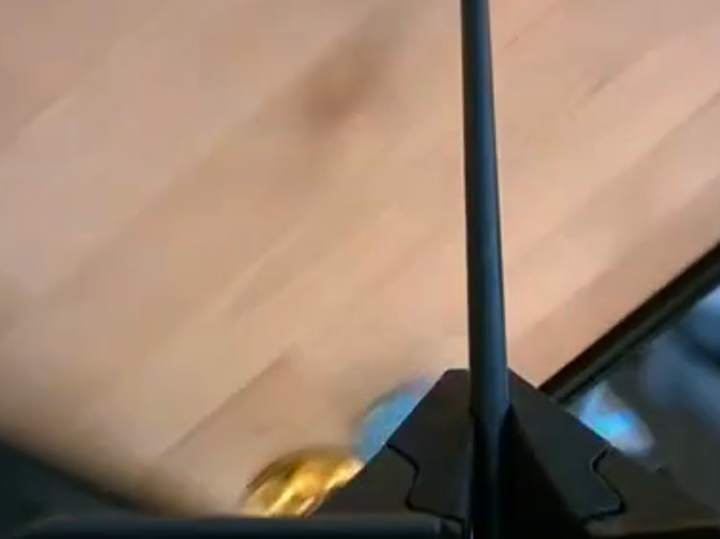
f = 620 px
Input: Along the viewing direction, how far away is the surface at (276, 8)?
Output: Approximately 224 millimetres
Input: Using depth, how far is the surface at (654, 135) from the surface at (529, 494)?
Output: Approximately 276 millimetres
Input: how about the surface at (0, 460), is it farther than 170 millimetres from the camera
True or false?
Output: True
Input: From the camera, how far is the surface at (654, 135)?
Output: Approximately 296 millimetres
Input: Work out how far the surface at (631, 302) is from the camera's viewpoint.
Output: Approximately 350 millimetres
Input: Work out how far the surface at (118, 501) is from the camera's viewpoint.
Output: Approximately 308 millimetres
Input: Estimate depth: the surface at (76, 308).
Output: Approximately 259 millimetres
